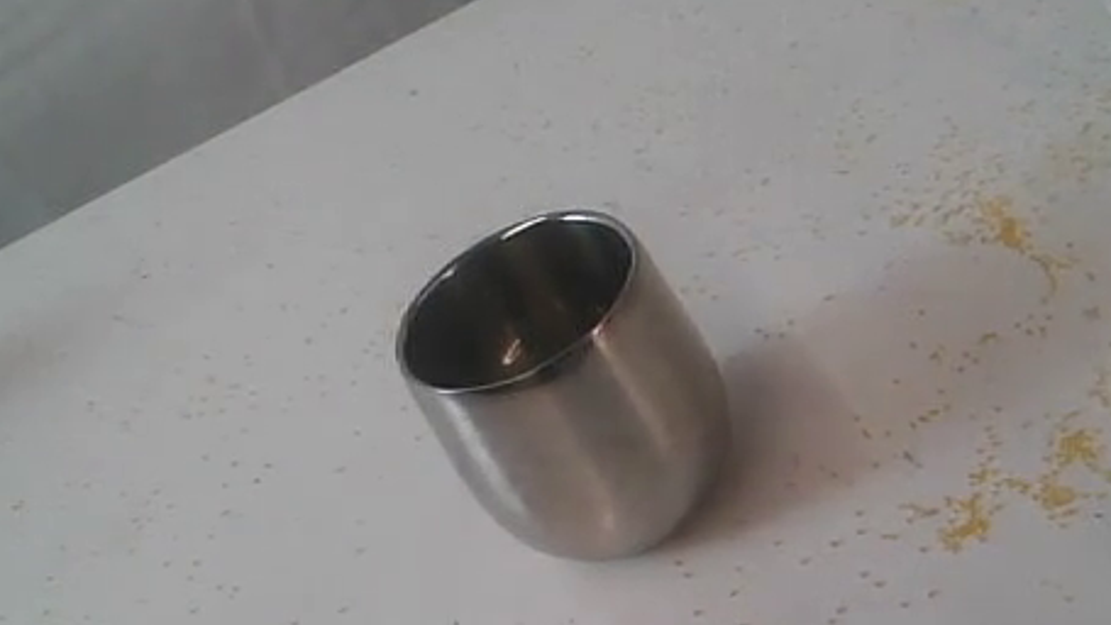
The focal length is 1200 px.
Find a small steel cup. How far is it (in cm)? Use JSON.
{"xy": [560, 372], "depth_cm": 27.8}
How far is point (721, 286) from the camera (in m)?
0.402
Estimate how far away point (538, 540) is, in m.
0.315
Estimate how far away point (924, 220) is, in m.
0.387
